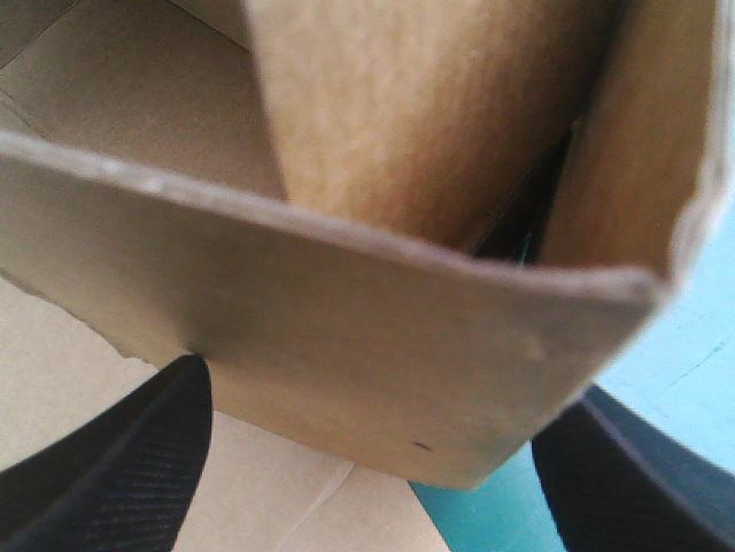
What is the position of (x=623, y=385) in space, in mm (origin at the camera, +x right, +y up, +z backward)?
(93, -50, -208)

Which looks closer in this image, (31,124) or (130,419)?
(130,419)

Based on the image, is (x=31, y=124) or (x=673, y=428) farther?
(x=31, y=124)

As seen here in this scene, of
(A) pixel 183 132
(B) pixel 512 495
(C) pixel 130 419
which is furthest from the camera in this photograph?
(A) pixel 183 132

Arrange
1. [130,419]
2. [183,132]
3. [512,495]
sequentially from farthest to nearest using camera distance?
[183,132], [512,495], [130,419]

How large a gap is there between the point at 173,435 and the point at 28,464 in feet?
0.086

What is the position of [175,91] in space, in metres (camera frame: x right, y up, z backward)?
(-0.095, 0.078, -0.282)

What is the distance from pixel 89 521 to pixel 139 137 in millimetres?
235

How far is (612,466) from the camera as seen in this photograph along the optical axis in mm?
87

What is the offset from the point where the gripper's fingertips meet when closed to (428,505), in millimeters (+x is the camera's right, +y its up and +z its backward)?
(21, -59, -80)

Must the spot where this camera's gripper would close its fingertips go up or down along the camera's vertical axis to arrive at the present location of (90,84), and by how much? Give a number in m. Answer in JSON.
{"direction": "up", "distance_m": 0.116}

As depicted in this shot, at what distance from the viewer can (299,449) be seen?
0.212 m

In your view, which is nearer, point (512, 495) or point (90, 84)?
point (512, 495)

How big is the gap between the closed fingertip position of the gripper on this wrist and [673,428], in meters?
0.136

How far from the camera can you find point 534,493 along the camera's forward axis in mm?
199

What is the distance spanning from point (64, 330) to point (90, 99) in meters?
0.118

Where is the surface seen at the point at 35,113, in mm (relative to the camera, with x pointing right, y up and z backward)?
(-168, 69, -291)

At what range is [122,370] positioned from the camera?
0.239 metres

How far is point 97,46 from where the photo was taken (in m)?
0.300

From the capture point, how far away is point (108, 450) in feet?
0.267

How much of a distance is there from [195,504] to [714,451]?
18.5cm

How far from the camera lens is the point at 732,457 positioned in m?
0.196

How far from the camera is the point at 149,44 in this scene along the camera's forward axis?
29.5cm

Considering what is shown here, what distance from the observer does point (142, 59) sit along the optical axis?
293mm

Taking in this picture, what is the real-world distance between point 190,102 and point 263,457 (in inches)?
6.68

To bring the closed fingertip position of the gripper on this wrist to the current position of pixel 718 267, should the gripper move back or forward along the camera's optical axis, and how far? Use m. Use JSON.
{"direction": "forward", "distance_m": 0.096}

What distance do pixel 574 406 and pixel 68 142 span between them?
270mm
